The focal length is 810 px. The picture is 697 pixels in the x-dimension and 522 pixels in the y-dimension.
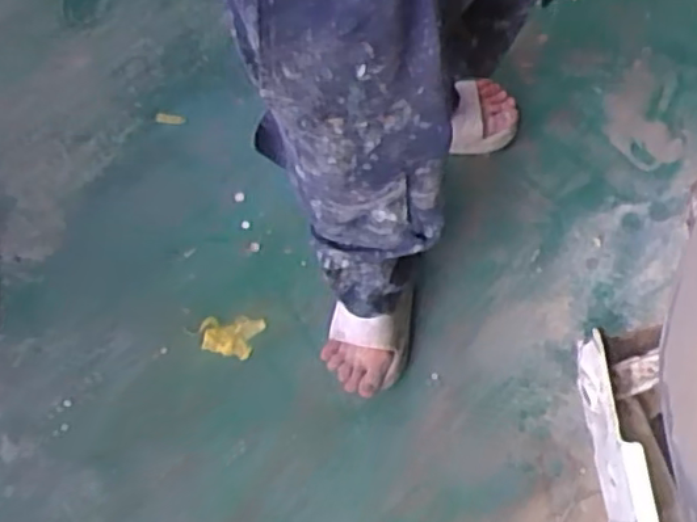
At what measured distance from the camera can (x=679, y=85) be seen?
126.6 centimetres

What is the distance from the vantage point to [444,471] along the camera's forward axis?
116.3 centimetres

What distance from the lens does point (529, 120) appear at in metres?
1.284

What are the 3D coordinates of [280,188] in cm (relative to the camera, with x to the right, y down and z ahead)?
(-10.9, -11.7, 130.5)

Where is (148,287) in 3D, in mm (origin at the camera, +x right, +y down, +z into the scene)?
(-305, 41, 1256)

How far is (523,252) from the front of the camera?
123.0 cm

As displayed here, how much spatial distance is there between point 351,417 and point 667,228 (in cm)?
56.6

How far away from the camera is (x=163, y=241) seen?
125.8 cm

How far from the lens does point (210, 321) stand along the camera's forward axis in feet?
4.018

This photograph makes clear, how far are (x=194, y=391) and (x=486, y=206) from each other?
521 mm

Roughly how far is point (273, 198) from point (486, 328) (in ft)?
1.285

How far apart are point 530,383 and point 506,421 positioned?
0.067 m

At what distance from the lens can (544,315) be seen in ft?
3.938

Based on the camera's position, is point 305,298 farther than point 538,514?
Yes

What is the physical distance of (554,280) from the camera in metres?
1.217

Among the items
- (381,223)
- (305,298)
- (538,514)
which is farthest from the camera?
(305,298)

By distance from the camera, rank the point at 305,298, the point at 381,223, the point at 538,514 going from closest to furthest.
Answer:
the point at 381,223 < the point at 538,514 < the point at 305,298

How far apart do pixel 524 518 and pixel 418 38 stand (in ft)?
2.644

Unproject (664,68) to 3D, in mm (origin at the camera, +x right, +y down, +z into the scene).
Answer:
(512, -311, 1277)

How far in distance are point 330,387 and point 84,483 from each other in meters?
0.375

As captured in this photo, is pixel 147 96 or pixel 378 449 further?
pixel 147 96

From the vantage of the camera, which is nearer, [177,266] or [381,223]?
[381,223]

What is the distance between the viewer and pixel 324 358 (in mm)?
1175
